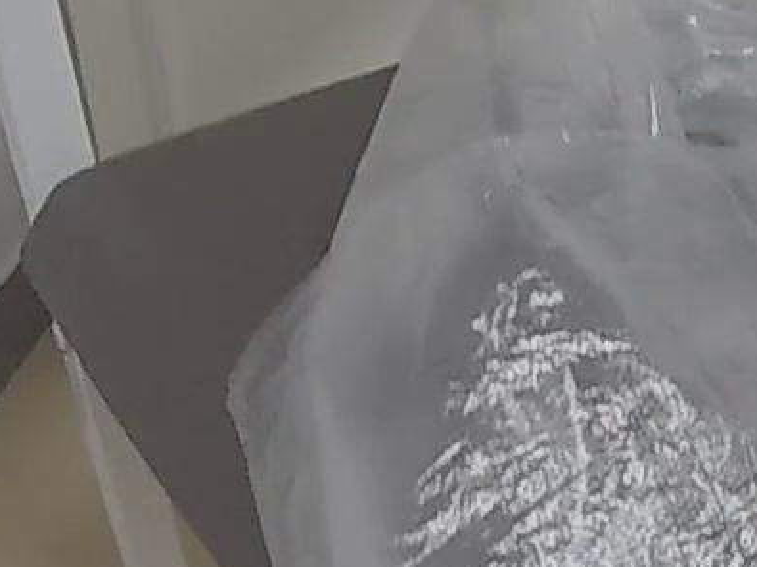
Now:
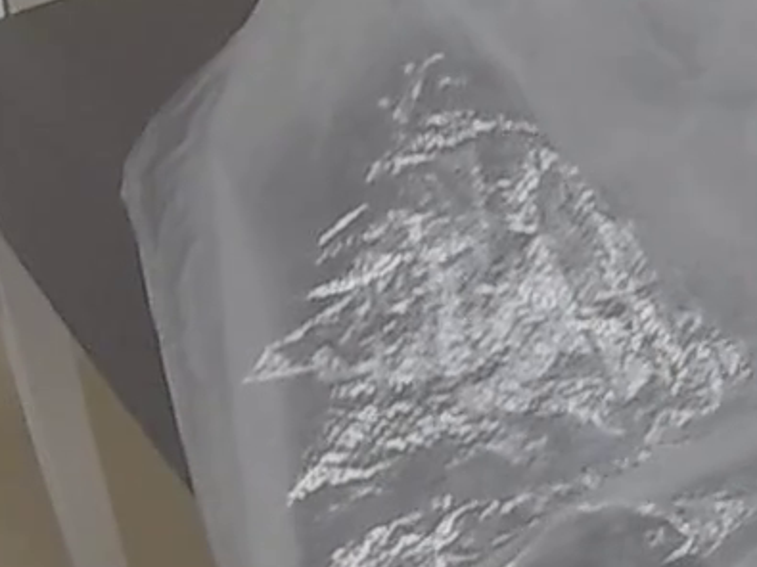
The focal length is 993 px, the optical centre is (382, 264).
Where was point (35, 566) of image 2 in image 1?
out of view
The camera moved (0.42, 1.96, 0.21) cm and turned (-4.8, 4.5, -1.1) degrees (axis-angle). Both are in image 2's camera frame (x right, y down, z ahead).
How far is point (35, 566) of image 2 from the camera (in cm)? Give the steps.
Same point in image 1: out of view, so can't triangulate
Depth ~ 65.5 cm
